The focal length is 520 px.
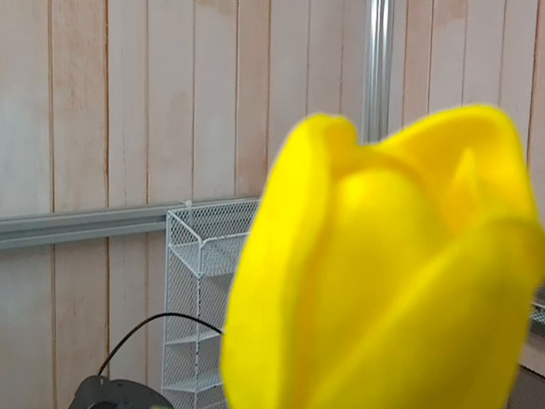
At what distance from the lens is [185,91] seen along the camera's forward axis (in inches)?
30.69

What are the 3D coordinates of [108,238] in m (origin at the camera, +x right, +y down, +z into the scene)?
(-0.216, 0.038, 0.757)

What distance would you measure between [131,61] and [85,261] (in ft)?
0.846

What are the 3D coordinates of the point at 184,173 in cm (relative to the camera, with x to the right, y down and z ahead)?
(-12.5, -4.8, 80.1)

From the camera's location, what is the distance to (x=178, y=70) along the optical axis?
2.516 ft

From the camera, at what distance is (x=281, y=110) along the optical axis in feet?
2.806

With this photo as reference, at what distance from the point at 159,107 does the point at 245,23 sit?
180 mm

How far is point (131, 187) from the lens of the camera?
2.523ft

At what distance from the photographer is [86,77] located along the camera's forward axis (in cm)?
71.5

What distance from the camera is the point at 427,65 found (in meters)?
0.820

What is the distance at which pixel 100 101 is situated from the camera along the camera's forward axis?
72.8 centimetres

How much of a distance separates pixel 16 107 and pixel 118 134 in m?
0.122

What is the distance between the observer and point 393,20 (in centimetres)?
87.3

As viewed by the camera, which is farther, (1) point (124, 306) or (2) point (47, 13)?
(1) point (124, 306)

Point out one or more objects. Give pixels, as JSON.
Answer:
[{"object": "lifted yellow tulip", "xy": [381, 321]}]

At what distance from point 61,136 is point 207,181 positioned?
8.22 inches
